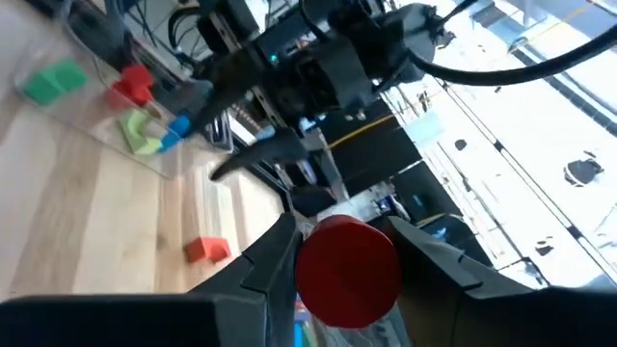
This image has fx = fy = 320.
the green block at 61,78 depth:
35.5cm
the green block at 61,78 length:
6.6cm
